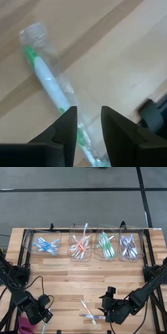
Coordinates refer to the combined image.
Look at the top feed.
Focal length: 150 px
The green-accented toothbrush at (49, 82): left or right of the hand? left
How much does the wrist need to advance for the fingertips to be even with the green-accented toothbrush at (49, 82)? 3.3 cm
